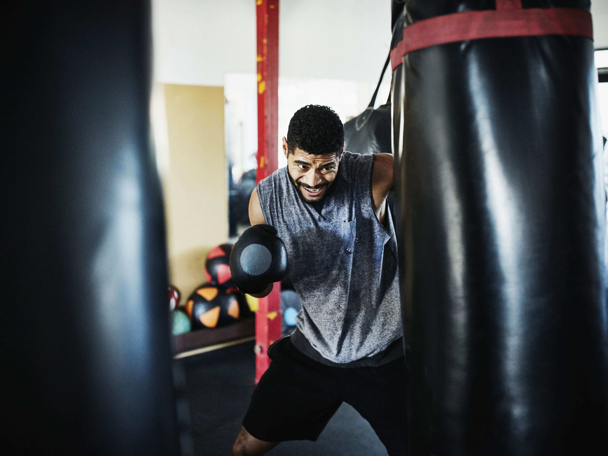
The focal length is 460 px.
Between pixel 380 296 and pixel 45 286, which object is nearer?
pixel 45 286

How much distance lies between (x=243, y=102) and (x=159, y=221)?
3.97 m

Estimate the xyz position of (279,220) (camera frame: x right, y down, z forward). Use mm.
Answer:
(-89, -26, 1665)

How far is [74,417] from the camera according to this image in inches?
11.0

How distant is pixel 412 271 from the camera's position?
765mm

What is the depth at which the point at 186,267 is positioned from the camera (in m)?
3.78

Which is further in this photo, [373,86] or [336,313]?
[373,86]

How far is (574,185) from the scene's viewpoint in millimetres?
681

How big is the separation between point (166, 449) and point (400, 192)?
0.58 m

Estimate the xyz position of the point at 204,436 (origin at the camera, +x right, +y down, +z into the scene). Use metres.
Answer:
(-0.51, 1.06, 2.35)

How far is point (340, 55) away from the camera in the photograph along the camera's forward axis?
460 centimetres

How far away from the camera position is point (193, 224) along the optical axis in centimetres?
382

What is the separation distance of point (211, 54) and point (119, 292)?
13.0ft

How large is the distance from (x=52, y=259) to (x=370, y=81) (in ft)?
15.9

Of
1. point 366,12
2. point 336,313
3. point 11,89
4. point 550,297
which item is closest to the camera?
point 11,89

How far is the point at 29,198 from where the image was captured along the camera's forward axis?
26cm

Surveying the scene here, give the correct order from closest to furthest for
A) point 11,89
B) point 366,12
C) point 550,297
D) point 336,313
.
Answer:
point 11,89, point 550,297, point 336,313, point 366,12

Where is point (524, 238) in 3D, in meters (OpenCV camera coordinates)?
(0.32, 0.02, 0.67)

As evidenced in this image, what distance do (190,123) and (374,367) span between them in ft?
9.09

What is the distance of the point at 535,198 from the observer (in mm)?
666

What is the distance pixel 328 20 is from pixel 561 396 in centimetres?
439

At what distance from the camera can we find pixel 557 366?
0.68m
